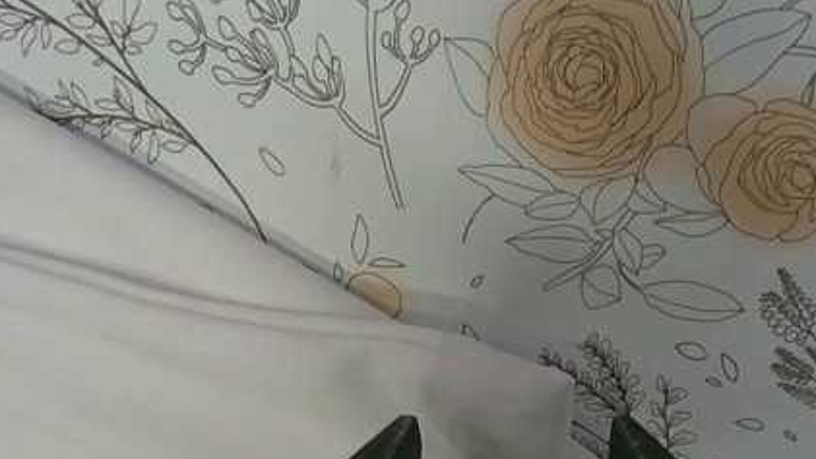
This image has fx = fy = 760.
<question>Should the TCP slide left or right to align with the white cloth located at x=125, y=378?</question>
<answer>The answer is left.</answer>
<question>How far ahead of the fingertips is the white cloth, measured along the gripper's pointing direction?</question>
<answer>3.0 cm in the pointing direction.</answer>
